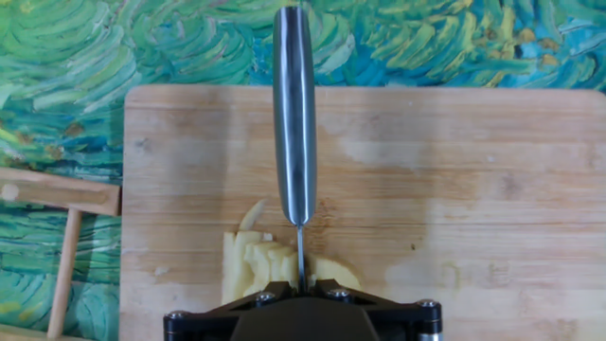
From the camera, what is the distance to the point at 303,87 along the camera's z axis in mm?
172

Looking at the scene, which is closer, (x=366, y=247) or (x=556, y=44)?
(x=366, y=247)

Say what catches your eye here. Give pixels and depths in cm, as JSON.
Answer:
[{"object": "knife", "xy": [294, 113], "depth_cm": 17.2}, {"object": "potatoes", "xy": [258, 265], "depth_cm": 28.4}]

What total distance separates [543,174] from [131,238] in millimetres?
236

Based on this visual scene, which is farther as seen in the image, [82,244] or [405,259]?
[82,244]

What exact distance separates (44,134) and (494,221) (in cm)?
27.0

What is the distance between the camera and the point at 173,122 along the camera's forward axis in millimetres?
311

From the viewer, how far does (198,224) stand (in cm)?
30.2

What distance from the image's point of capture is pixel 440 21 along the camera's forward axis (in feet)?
1.059

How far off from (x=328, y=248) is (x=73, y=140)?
167 mm

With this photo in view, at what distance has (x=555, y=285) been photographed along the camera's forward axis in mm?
284

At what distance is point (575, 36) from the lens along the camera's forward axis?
1.052 feet

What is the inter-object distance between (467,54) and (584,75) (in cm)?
7.2

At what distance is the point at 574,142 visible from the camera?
0.294m

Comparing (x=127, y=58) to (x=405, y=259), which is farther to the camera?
(x=127, y=58)

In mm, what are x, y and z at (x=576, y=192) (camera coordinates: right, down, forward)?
(164, 33, 291)

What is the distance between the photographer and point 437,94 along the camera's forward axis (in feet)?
0.988

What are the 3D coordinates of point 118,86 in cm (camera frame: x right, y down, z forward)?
(-10.0, -2.9, 33.1)
